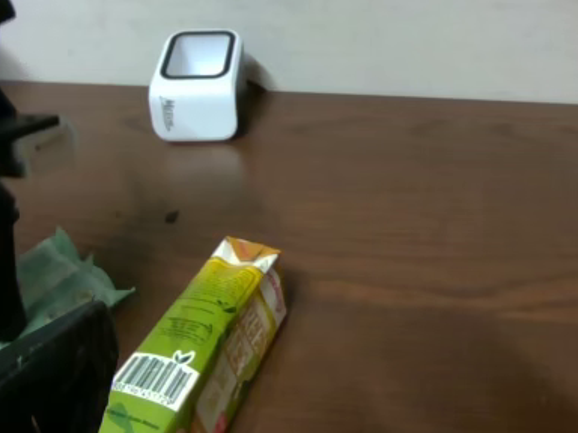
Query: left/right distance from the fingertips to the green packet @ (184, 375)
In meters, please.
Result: 0.073 m left.
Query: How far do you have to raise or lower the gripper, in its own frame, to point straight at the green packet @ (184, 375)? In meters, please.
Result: 0.100 m down.
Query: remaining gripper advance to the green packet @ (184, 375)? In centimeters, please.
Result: Approximately 8.1 cm.
